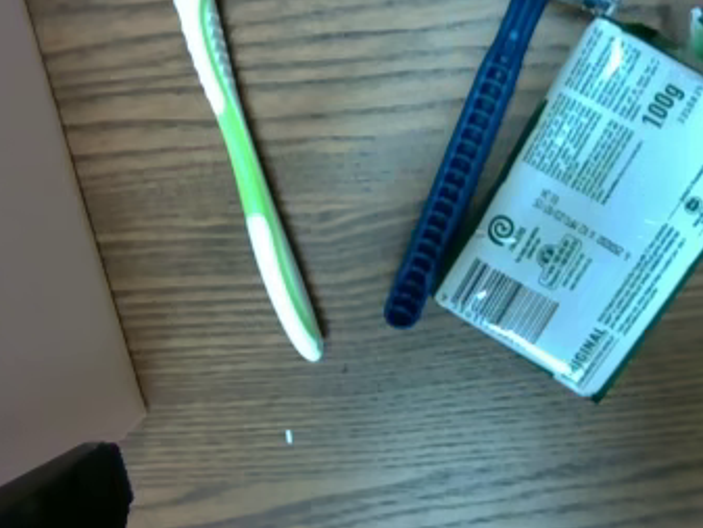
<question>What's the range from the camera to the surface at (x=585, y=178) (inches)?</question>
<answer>6.4 inches</answer>
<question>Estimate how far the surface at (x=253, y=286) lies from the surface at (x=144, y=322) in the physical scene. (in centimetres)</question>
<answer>4.1 centimetres</answer>
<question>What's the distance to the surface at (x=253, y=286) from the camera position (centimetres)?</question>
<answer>22.4 centimetres</answer>
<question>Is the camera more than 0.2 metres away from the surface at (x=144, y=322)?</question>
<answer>yes</answer>
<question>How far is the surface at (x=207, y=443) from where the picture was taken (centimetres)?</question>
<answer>24.3 centimetres</answer>
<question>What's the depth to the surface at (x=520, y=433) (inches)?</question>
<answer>8.5 inches</answer>
